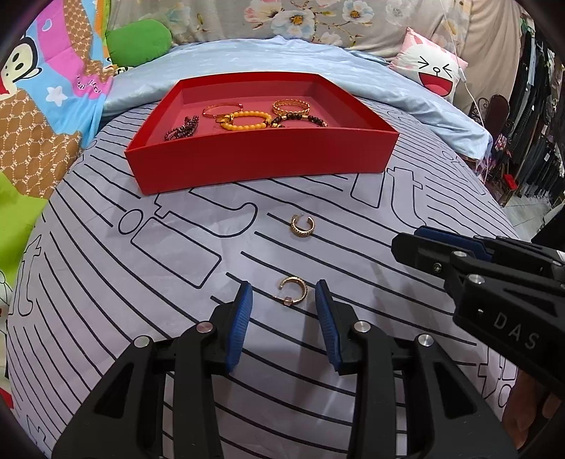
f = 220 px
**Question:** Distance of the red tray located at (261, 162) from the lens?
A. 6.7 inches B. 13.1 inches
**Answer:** A

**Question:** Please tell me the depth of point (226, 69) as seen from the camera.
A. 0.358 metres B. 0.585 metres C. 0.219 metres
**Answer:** A

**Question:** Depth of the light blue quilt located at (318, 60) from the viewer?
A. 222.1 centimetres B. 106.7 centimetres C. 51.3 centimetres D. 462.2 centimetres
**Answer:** C

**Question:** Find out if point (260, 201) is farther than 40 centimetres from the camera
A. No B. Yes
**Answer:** A

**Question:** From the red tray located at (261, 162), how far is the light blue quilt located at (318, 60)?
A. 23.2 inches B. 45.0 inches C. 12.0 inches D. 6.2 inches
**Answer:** A

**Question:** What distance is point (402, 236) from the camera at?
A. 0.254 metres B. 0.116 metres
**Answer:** B

